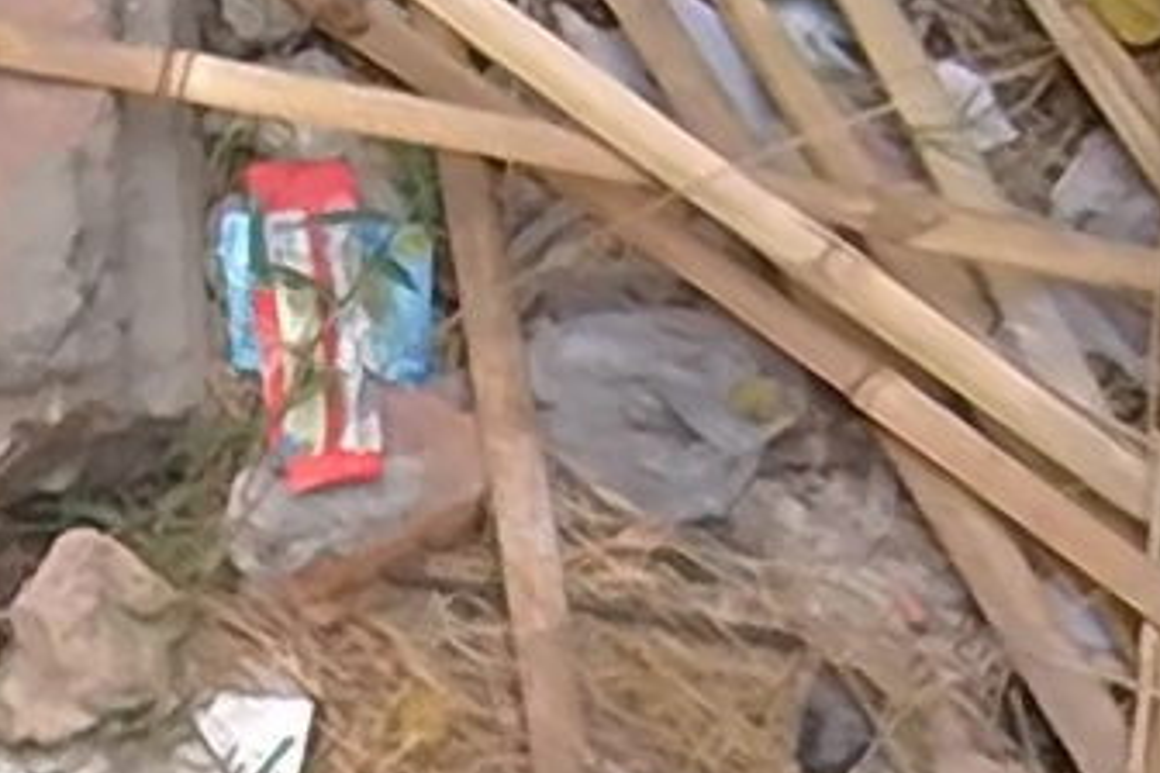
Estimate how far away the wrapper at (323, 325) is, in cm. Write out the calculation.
Edges: (295, 159), (329, 488)
Actual size ≈ 16.4 cm
Size in the image = √((329 − 295)² + (488 − 159)²) = 331 px
Focal length ≈ 2020 px
Distance from the camera = focal length × actual size ÷ size in the image = 2020 × 16.4 ÷ 331 = 100.1 cm
